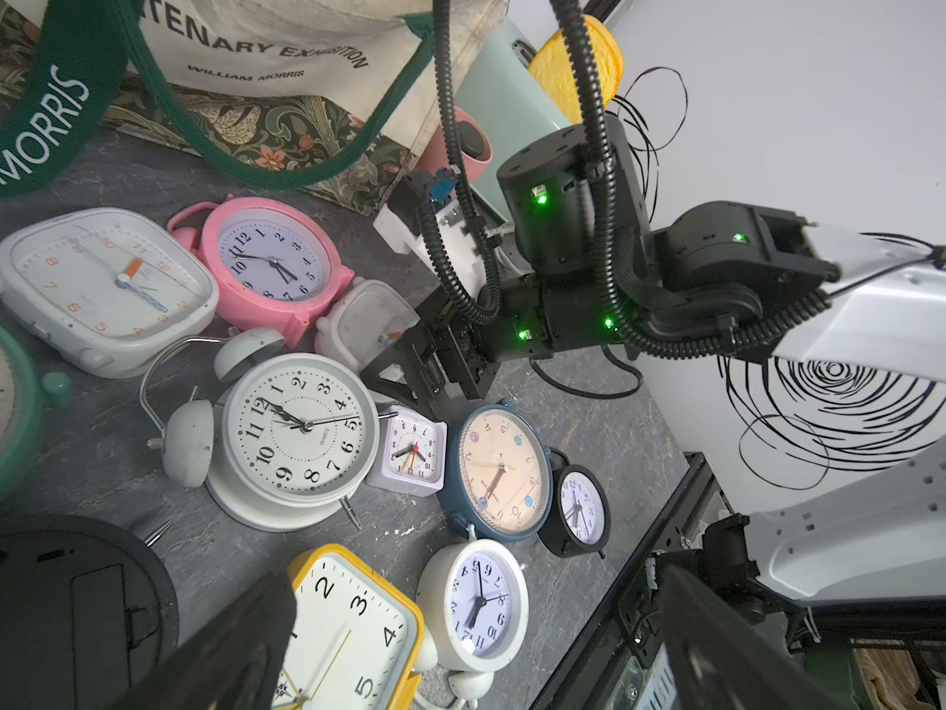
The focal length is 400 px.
Hey, if I nudge the gripper 10 inches forward, are the fingertips going to end up short of the white alarm clock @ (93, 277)?
=> no
With the gripper held still, toward which side of the image should the canvas bag @ (152, 31) be moved to come in line with it?
=> right
To back the gripper away from the white alarm clock along the image's horizontal axis, should it move left or right?
=> right
